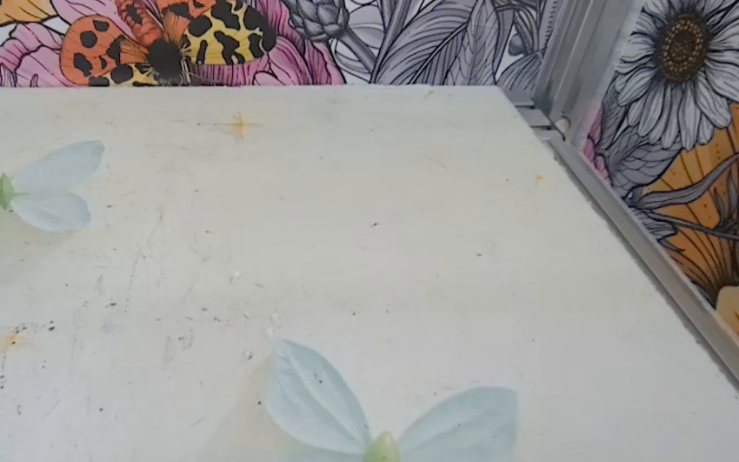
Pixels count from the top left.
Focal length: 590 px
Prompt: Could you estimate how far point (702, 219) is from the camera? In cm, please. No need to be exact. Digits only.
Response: 40

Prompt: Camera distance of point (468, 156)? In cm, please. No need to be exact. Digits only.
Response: 39

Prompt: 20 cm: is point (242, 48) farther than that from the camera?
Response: Yes

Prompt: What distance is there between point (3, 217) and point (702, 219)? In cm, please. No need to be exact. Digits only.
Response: 41

